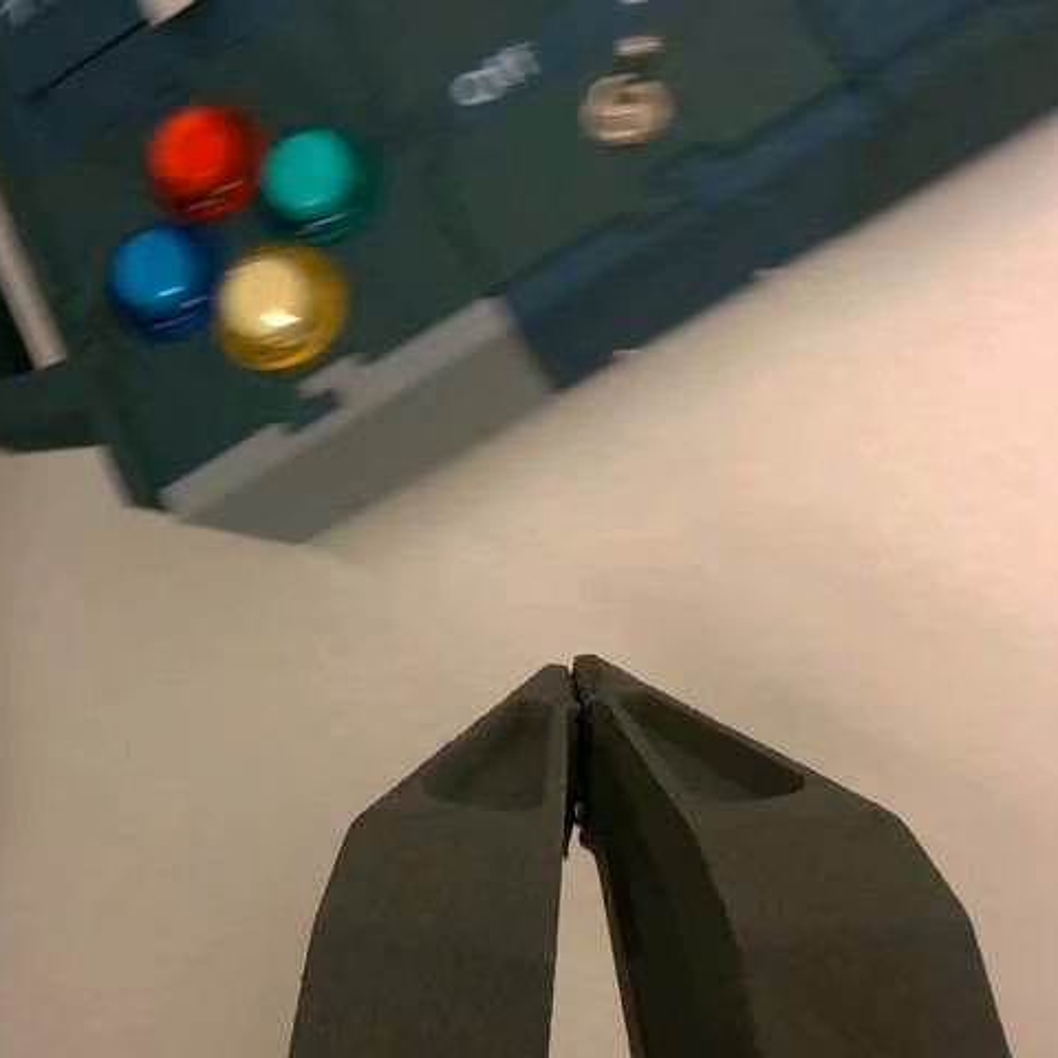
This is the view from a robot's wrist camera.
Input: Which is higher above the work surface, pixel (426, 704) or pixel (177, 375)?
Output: pixel (177, 375)
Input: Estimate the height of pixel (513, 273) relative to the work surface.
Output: about 3.3 inches
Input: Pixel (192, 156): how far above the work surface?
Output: about 3.6 inches
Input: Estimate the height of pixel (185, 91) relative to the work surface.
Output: about 3.3 inches
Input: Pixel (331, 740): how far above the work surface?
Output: about 0.0 inches
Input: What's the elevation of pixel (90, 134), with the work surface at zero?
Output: about 3.3 inches
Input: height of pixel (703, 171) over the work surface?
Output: about 3.2 inches
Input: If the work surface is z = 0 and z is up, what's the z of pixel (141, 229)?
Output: about 3.5 inches
